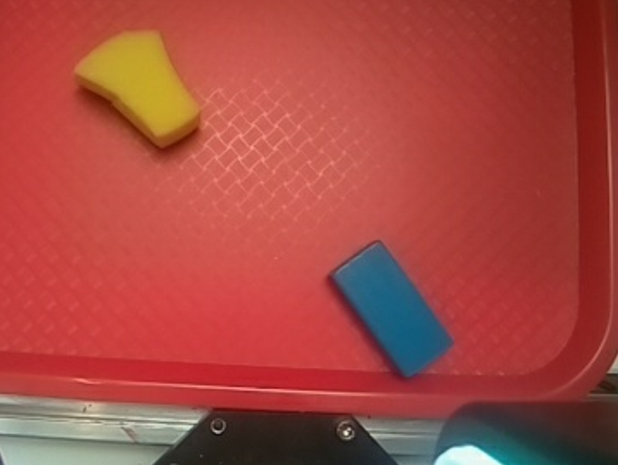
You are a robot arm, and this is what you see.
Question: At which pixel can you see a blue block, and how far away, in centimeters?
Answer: (392, 308), 28.1 centimeters

